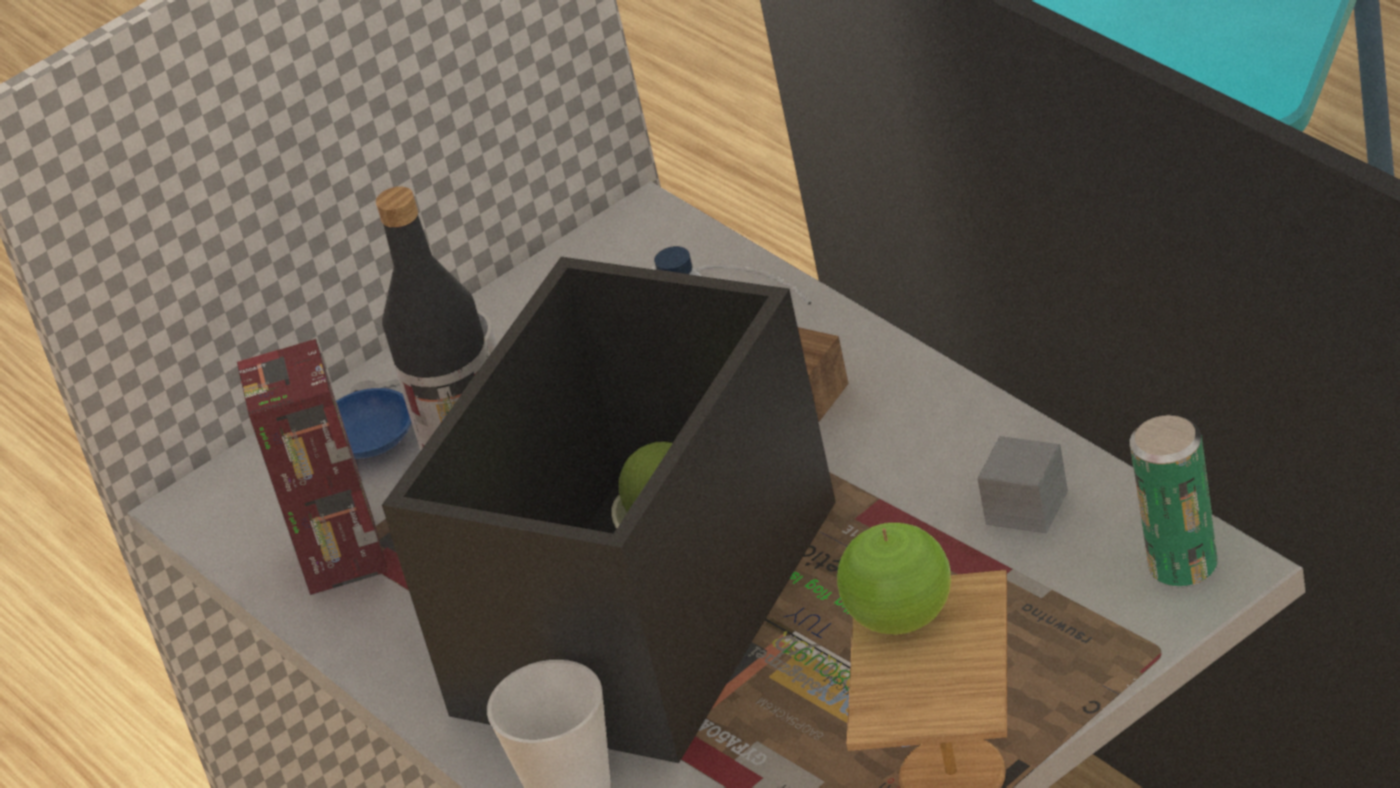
Prompt: I need to know if the bowl @ <374, 420> is closer than 520 cm to the camera. Yes or no?
Response: Yes

Prompt: Estimate the camera's range to the can @ <1174, 501>.
Response: 278 cm

Prompt: Is the cube @ <1022, 484> nearer than 200 cm to the camera or not? Yes or no?
Response: No

Prompt: Give me the depth of the box @ <311, 466>.
Response: 295 cm

Prompt: Order the point at <910, 553> and the point at <1232, 481> by distance to the camera: which is closest?
Response: The point at <910, 553>

Prompt: What's the range from the camera to the point at <769, 343>?
Response: 284 cm

Prompt: Tell me how far into the scene the point at <50, 260> sits, measured from the camera.
Response: 300 cm

